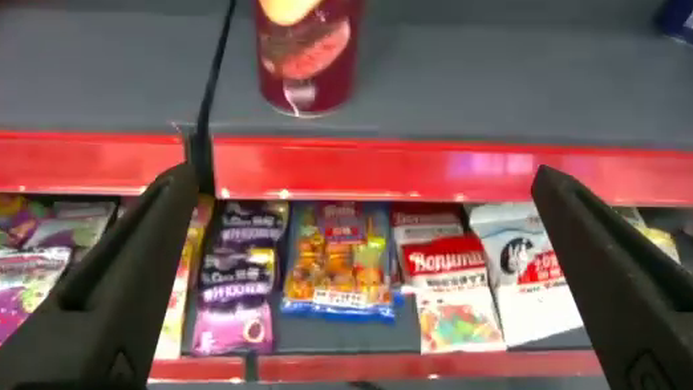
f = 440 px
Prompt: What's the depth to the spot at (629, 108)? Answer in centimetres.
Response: Roughly 32.0 centimetres.

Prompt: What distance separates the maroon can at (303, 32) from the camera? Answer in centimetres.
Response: I'd estimate 23.7 centimetres.

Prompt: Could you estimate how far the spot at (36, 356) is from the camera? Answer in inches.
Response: Somewhere near 2.6 inches.

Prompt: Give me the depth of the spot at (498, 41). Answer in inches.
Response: Roughly 14.4 inches from the viewpoint.

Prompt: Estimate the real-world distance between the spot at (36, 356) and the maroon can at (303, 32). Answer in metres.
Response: 0.207 metres

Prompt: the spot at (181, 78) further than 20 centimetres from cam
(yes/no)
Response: Yes.

